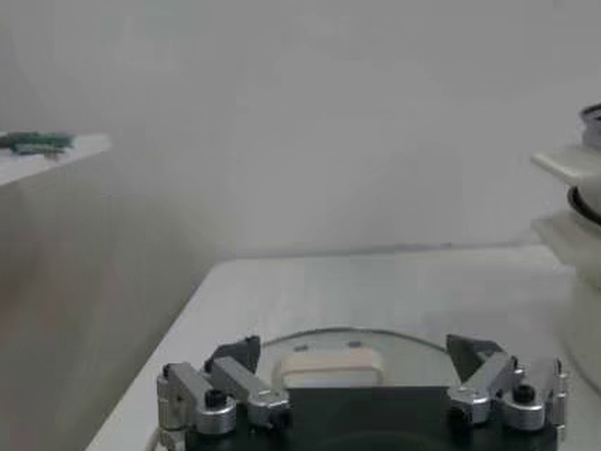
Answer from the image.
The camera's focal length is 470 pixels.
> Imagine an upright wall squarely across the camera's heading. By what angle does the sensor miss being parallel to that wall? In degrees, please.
19
